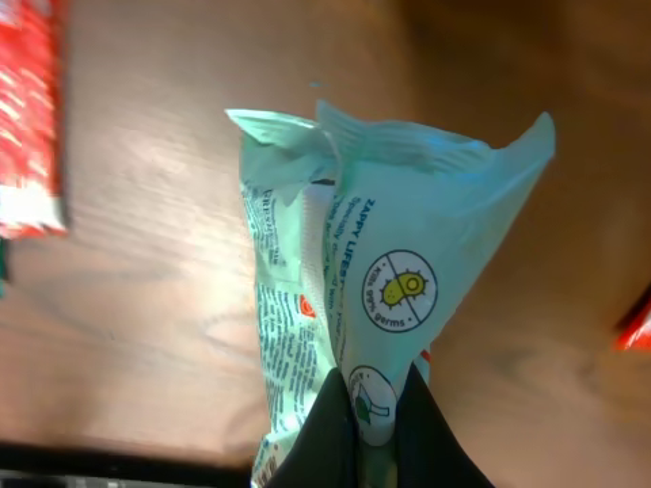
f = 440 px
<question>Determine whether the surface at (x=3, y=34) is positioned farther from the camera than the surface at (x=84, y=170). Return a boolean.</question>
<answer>false</answer>
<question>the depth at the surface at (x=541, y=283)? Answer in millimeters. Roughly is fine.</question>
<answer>301</answer>
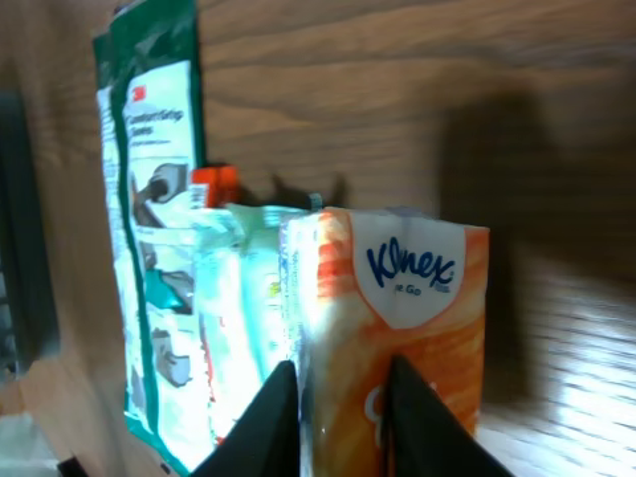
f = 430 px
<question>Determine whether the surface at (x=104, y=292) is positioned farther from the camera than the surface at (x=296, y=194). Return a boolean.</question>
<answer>true</answer>
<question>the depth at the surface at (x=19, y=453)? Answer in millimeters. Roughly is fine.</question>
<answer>757</answer>
